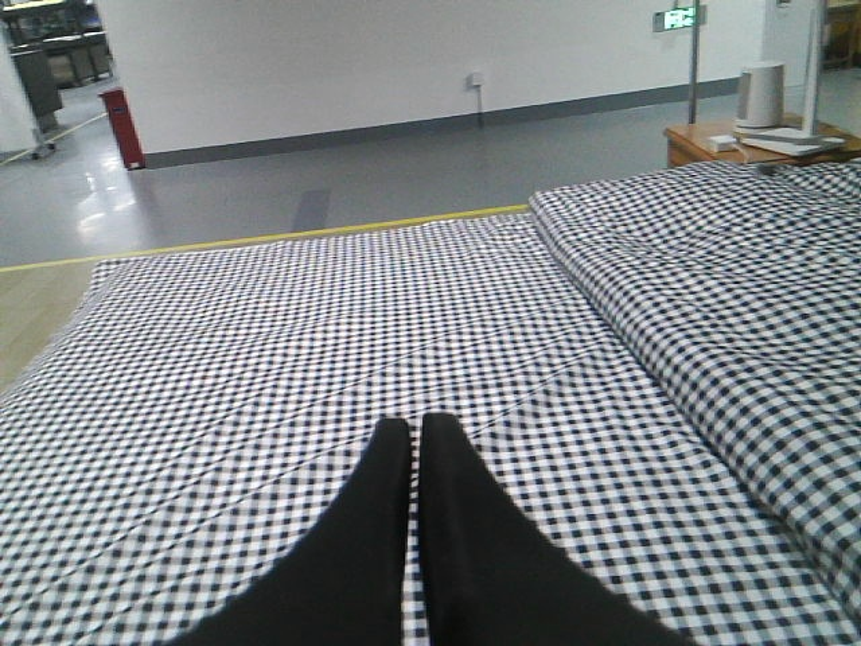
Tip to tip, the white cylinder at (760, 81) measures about 6.9 inches.
